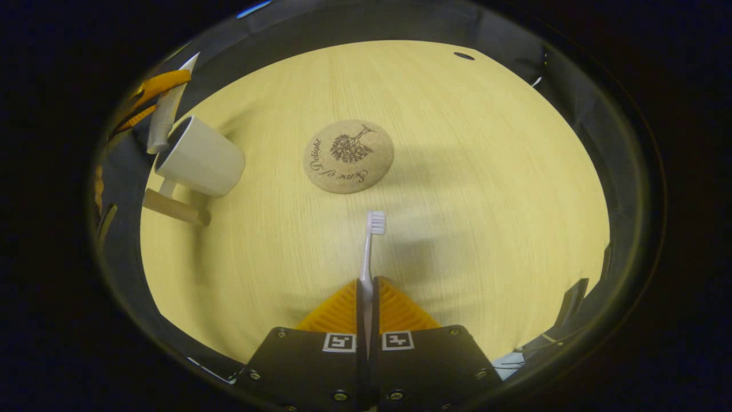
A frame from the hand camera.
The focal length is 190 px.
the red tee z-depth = not in view
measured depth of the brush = 14.5 centimeters
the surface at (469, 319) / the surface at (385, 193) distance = 16.5 centimeters
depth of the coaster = 17.6 centimeters
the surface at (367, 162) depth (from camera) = 17.2 centimeters
